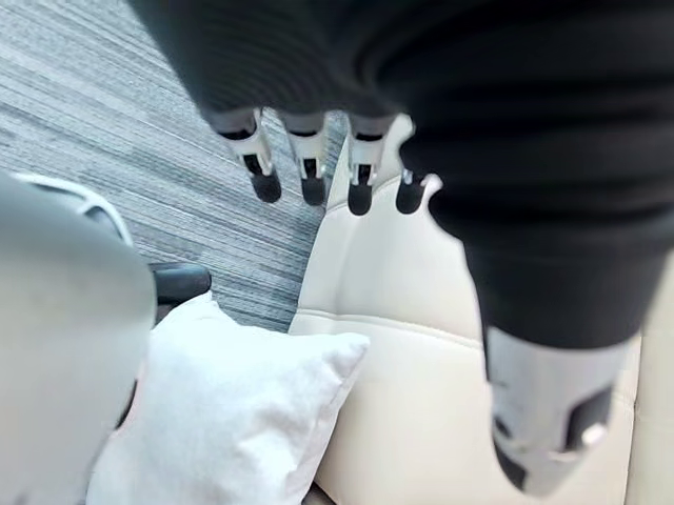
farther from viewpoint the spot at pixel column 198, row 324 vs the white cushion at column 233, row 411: spot at pixel column 198, row 324
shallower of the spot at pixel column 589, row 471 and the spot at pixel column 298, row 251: spot at pixel column 589, row 471
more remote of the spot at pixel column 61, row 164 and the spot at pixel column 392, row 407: spot at pixel column 61, row 164
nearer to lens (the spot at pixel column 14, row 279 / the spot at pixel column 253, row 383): spot at pixel column 14, row 279
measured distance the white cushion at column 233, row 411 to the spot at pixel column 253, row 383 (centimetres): 2.7
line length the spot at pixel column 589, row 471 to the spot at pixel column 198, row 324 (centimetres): 58.8
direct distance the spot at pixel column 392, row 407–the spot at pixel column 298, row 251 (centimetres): 42.1
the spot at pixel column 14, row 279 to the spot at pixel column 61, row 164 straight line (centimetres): 48.5
